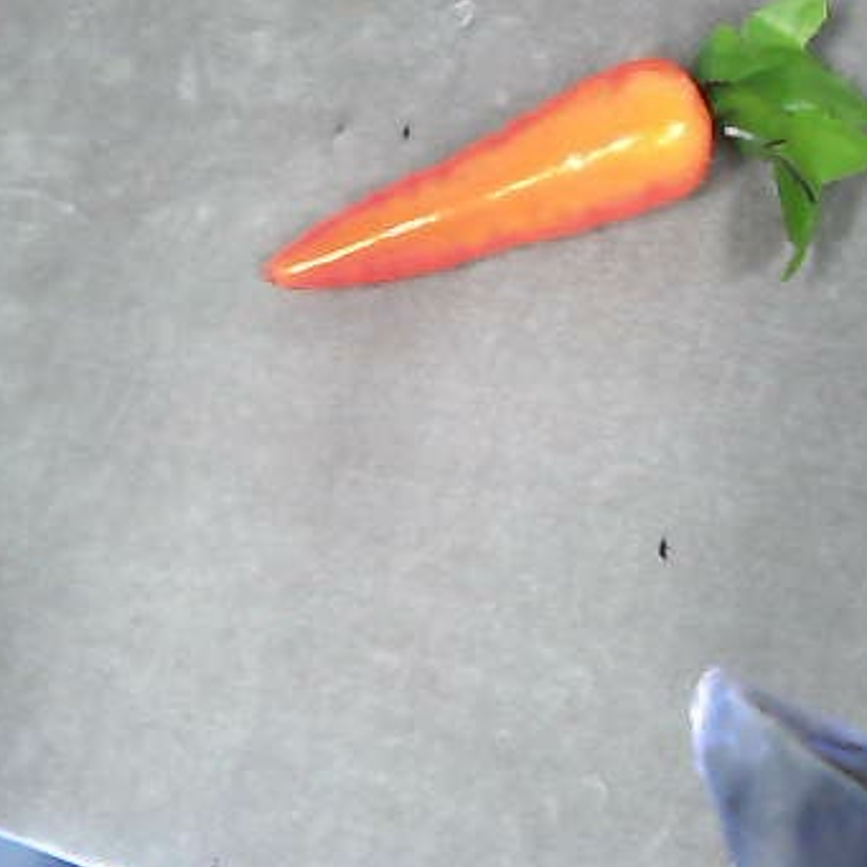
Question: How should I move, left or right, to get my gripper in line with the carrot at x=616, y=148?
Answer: Right

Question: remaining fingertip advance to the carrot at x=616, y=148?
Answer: 22.1 centimeters

